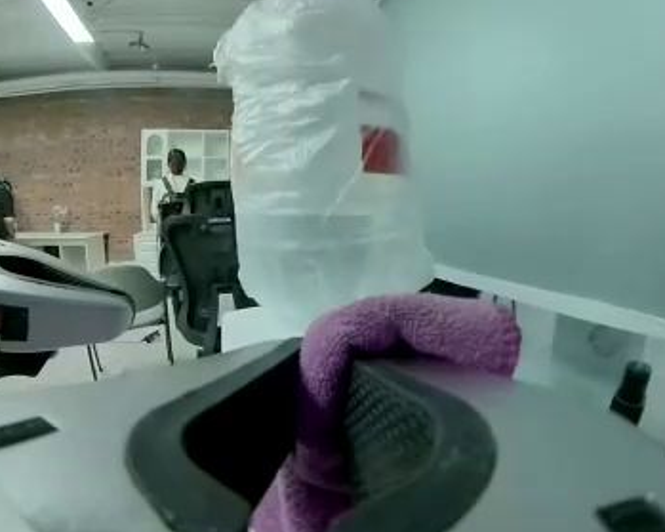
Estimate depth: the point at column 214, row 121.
293.6 cm.
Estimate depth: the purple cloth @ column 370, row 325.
9.0 cm.
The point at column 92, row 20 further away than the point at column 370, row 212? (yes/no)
Yes.
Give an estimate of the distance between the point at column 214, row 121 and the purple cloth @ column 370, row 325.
359.3 cm.
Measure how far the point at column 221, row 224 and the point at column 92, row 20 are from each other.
268.9 cm.
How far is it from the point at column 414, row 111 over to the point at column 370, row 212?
87.8 cm.
